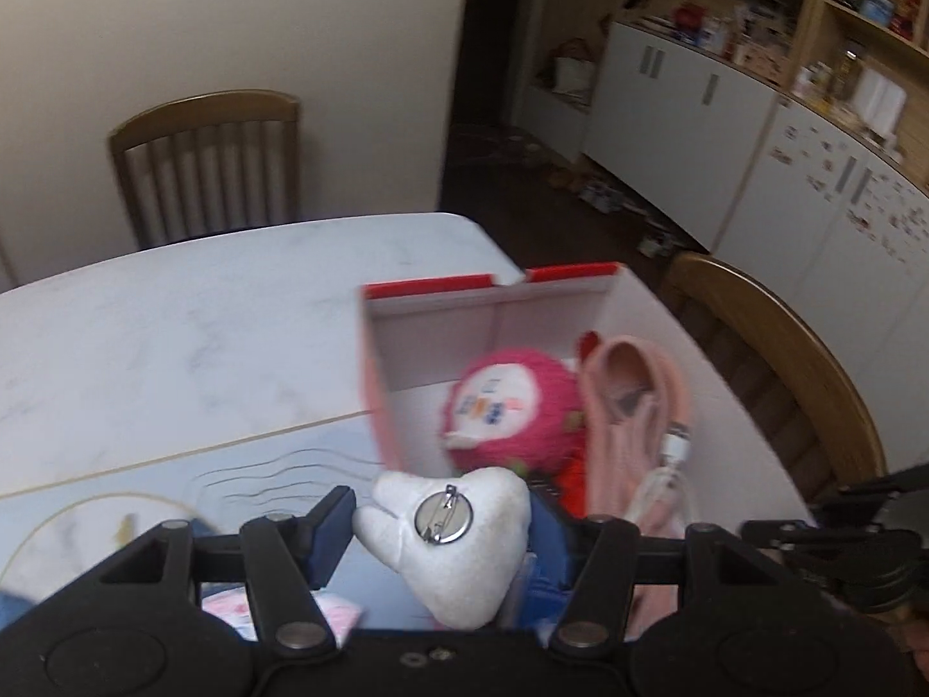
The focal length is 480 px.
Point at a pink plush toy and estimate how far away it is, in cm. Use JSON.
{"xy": [512, 413], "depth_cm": 28.2}
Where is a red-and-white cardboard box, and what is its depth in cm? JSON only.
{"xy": [427, 328], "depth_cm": 33.6}
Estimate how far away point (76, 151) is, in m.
0.782
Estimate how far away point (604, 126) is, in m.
2.105
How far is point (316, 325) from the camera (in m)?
0.423
